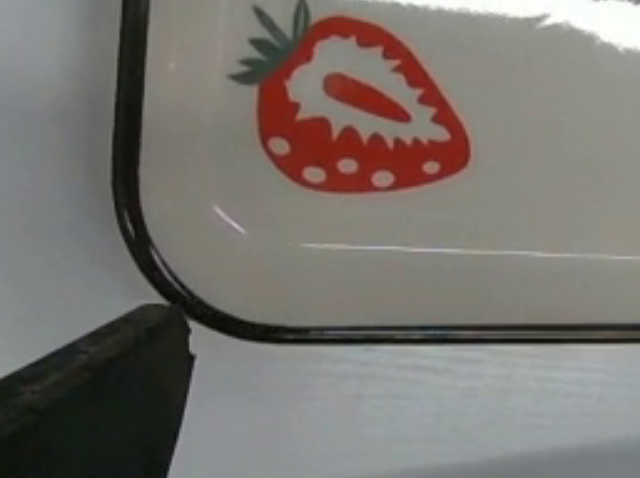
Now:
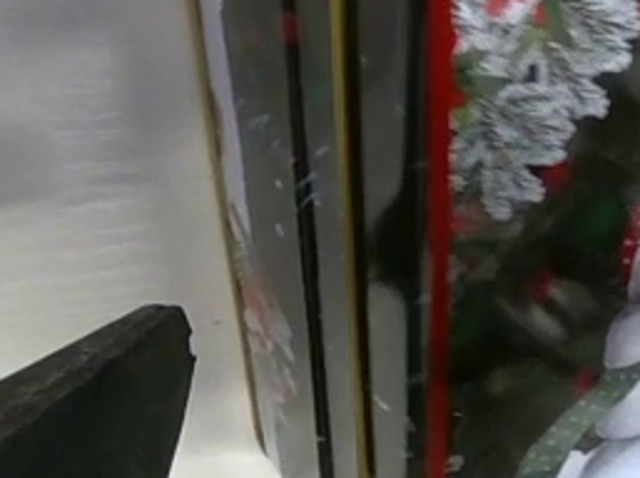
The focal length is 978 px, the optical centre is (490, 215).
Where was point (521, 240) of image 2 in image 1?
out of view
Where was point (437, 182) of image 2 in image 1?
out of view
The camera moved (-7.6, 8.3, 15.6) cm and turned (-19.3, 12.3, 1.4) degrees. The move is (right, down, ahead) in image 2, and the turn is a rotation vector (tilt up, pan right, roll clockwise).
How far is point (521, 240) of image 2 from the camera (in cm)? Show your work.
Match in image 1: out of view, so can't triangulate
Depth by eye ≈ 12.3 cm
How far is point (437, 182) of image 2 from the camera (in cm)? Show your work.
Match in image 1: out of view, so can't triangulate
Depth by eye ≈ 10.9 cm
